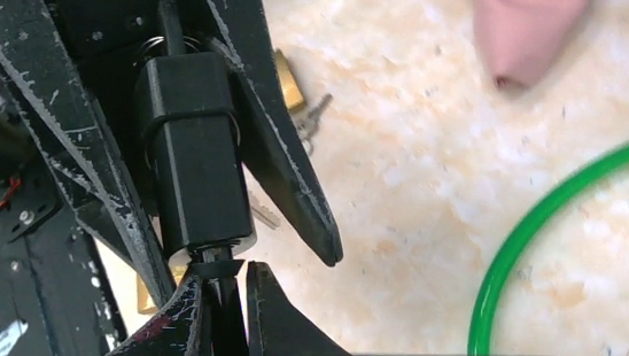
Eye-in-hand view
Find the distance between point 222,246 and the camera. In inches, please. Roughly is fine. about 5 inches
Where along the depth axis is point 93,204, counting from the camera? In inches, please. Roughly is fine. about 6 inches
How far is point 521,252 from point 30,16? In inches, please. Roughly is fine. about 12 inches
What depth would a depth sensor at the camera report for point 294,320? In inches, please. Roughly is fine. about 4 inches
What distance is point 30,16 from the camera at? In inches, please. Roughly is fine. about 5 inches
